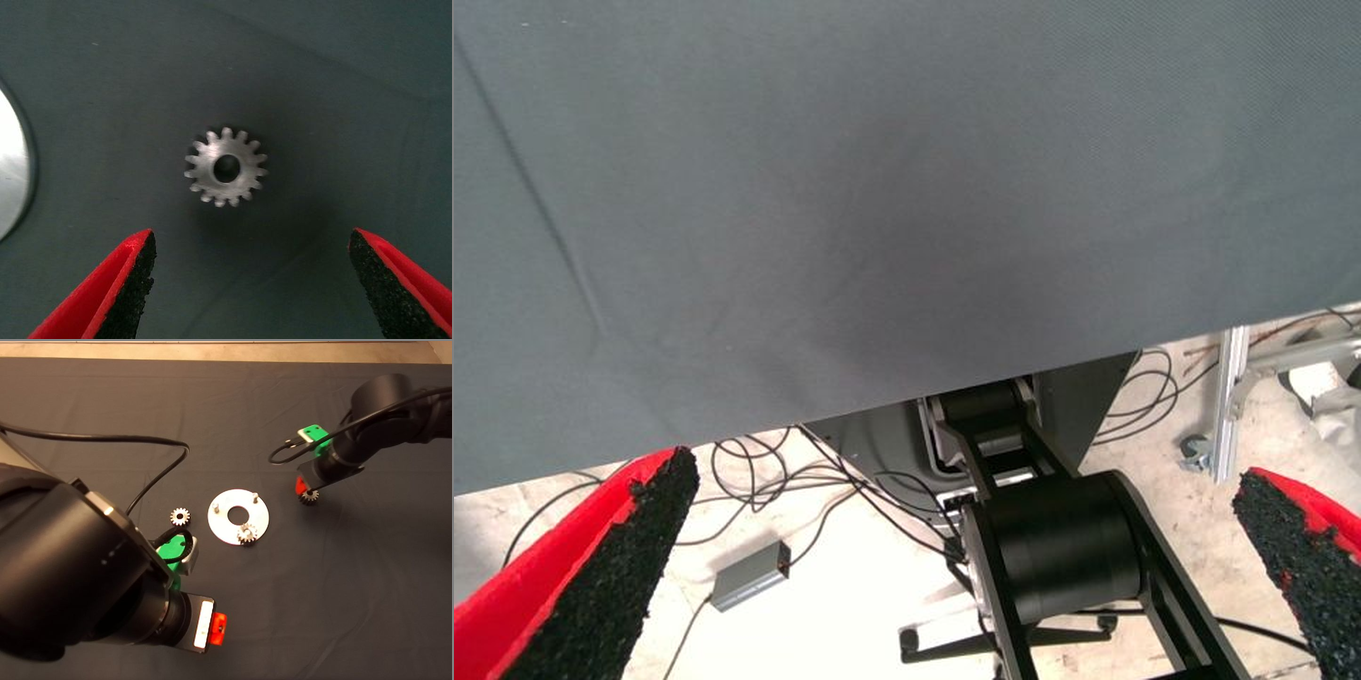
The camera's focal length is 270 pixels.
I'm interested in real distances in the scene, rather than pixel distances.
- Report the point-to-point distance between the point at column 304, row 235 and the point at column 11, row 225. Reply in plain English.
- approx 17.7 centimeters
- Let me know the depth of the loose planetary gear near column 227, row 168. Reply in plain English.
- Around 16.2 centimeters.
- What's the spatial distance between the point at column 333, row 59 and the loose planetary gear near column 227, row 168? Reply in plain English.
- About 8.8 centimeters apart.
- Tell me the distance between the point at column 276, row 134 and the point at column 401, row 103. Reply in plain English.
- About 8.0 centimeters.
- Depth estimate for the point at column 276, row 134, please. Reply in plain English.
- Its depth is about 16.2 centimeters.
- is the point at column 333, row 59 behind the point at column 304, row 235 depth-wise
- No.
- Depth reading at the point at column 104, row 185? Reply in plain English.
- Its depth is about 15.9 centimeters.
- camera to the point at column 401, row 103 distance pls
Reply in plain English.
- Estimated at 16.6 centimeters.
